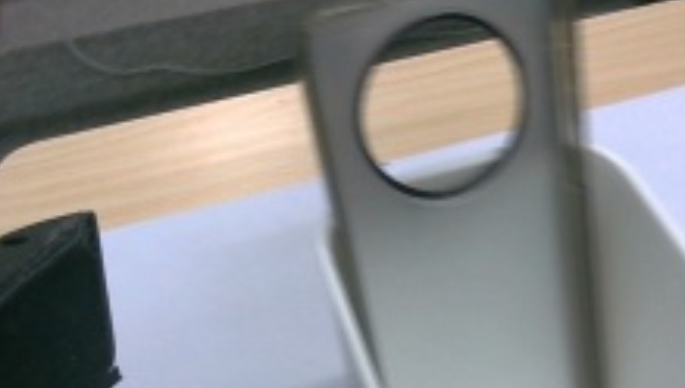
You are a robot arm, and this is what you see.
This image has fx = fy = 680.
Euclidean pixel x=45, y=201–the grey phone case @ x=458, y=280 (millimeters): 256
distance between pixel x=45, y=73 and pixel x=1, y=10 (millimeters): 298
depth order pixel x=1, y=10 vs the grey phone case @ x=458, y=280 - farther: pixel x=1, y=10
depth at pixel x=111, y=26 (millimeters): 1610
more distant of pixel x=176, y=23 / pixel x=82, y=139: pixel x=176, y=23
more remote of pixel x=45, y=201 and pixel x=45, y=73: pixel x=45, y=73
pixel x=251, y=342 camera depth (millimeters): 284
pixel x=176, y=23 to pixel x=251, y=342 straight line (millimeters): 1437
